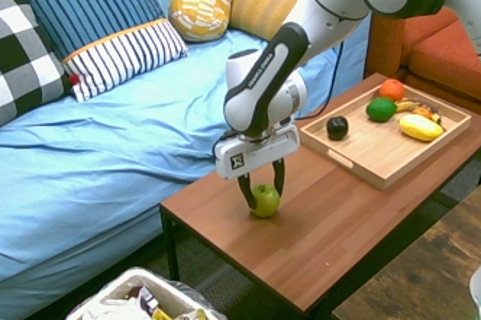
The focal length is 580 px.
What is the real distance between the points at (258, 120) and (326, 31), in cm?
20.9
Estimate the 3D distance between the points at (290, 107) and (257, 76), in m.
0.123
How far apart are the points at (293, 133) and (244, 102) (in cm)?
25.8
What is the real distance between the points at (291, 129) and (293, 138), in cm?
2.5
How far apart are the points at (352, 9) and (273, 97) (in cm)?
21.1
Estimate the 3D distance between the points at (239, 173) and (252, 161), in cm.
3.8
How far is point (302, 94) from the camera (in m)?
1.120
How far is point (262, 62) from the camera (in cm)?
99.5
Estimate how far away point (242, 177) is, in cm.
123.8
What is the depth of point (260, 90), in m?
1.016
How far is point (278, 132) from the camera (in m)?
1.239
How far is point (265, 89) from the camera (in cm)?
100.9
